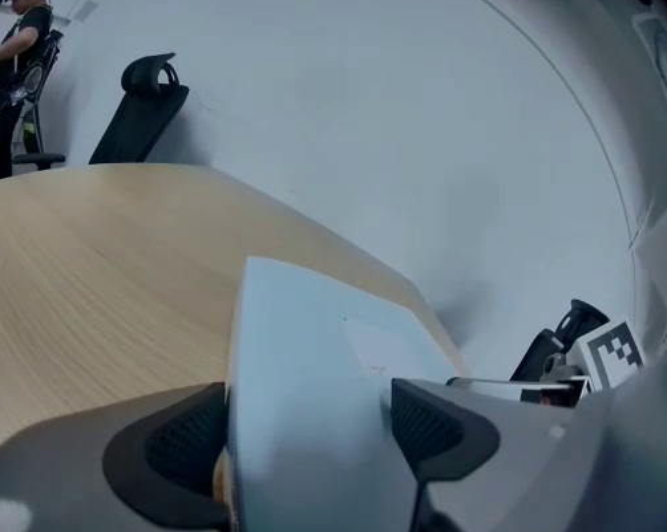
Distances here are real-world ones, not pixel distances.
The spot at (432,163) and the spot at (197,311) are 90 cm apart.
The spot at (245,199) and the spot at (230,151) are 34 cm apart.
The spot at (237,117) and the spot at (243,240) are 68 cm apart.
